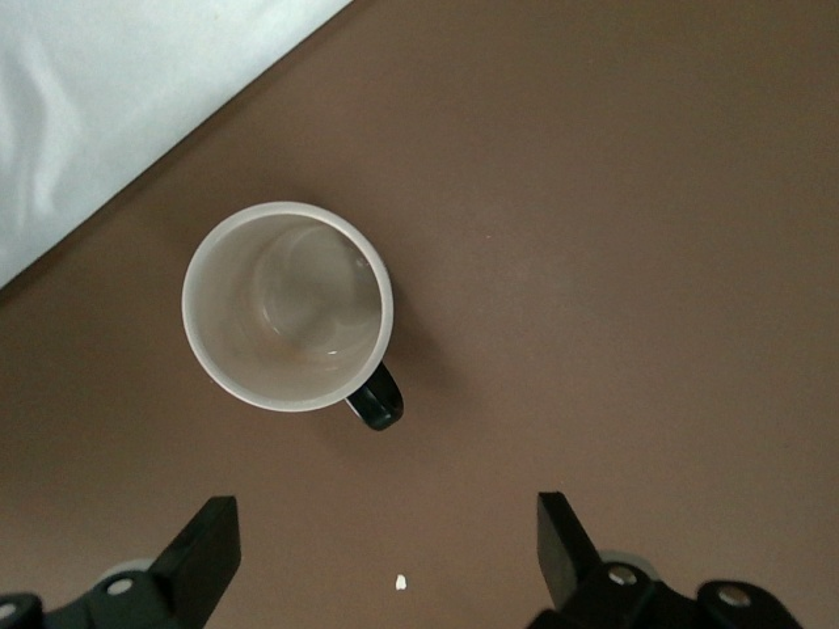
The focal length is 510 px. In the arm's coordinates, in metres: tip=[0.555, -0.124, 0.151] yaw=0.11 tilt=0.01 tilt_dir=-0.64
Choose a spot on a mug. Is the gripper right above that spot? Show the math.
Mug: pixel (286, 300)
Where the gripper would land: (397, 413)
Gap right in the image ~ -0.070 m
Gap up in the image ~ 0.051 m
Image right, in the arm's axes = (cos(yaw), sin(yaw)) = (cos(0.11), sin(0.11)) = (0.994, 0.110)
Image up, in the arm's axes = (-sin(yaw), cos(yaw)) = (-0.110, 0.994)
Move = gap right * image right + gap up * image up = -0.070 * (0.994, 0.110) + 0.051 * (-0.110, 0.994) = (-0.075, 0.043) m
Target = tip + move = (0.555, -0.124) + (-0.075, 0.043) = (0.480, -0.081) m
Length of the move = sqrt((-0.075)**2 + 0.043**2) = 0.086 m
Lined up (within 0.02 m)? 0.086 >= 0.02, so no
